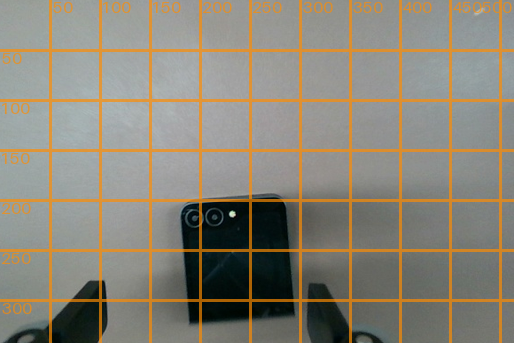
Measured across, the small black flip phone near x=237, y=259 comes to 0.07 m.
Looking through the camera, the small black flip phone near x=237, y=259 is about 0.23 m away.
